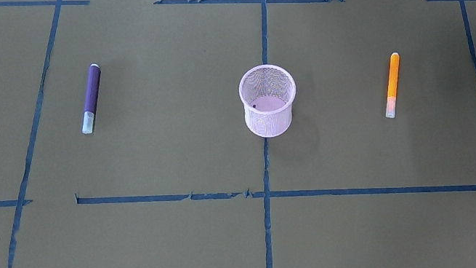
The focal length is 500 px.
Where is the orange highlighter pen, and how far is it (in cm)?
(393, 85), 92.1 cm
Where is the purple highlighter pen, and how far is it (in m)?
(94, 77), 0.901 m
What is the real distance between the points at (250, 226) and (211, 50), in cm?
34.3
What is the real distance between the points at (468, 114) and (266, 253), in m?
0.440
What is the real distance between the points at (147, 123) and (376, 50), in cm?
44.6
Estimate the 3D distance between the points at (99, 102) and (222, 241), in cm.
33.4
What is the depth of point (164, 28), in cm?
95.9
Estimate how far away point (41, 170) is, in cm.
83.8
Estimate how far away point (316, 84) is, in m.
0.923
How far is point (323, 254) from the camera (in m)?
0.795
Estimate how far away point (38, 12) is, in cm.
96.3
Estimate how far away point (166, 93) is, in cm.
90.3
